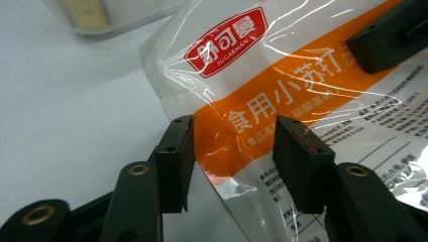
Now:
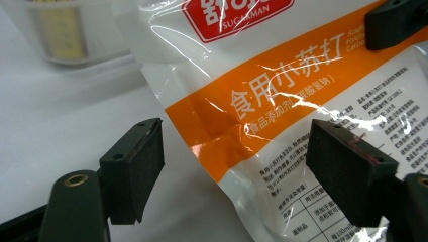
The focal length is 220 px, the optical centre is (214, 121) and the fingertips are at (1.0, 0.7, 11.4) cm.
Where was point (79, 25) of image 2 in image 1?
out of view
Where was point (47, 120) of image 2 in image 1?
[73, 96]
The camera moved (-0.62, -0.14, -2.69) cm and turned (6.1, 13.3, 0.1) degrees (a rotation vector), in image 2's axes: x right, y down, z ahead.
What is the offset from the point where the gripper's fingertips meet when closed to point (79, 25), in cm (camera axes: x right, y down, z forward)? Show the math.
Match in image 1: out of view, so can't triangulate
Depth ≈ 12.2 cm
Right of the camera = (x - centre x) * depth / focal length = (79 - 214) * 12.2 / 220 = -7.5 cm
Down from the camera = (y - centre y) * depth / focal length = (25 - 121) * 12.2 / 220 = -5.3 cm
Offset = (right, down, depth) - fingertips = (-7.5, -5.3, 12.2) - (1.0, 0.7, 11.4) = (-8.5, -6.0, 0.8) cm
Between the fingers? no
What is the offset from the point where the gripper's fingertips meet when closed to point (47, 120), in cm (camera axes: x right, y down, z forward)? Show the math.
Match in image 1: (73, 96)
Lens distortion: small
With the camera's turn undone = (73, 96) rotated by (-6.1, -13.3, -0.1) degrees = (-12, 117)
Shift in x = -12 - 47 = -59 px
Pixels from centre = -12 - 214 = -226 px
Depth = (focal length * move right - pixels from centre * move ahead) / shift = (220 * (-0.62) - (-226) * (-2.69)) / (-59) = (-136.4 - 607.94) / (-59) = -744.34 / (-59) = 12.6 cm
Right of the camera = (x - centre x) * depth / focal length = (47 - 214) * 12.6 / 220 = -9.6 cm
Down from the camera = (y - centre y) * depth / focal length = (120 - 121) * 12.6 / 220 = -0.1 cm
Offset = (right, down, depth) - fingertips = (-9.6, -0.1, 12.6) - (1.0, 0.7, 11.4) = (-10.6, -0.8, 1.2) cm
Between the fingers? no
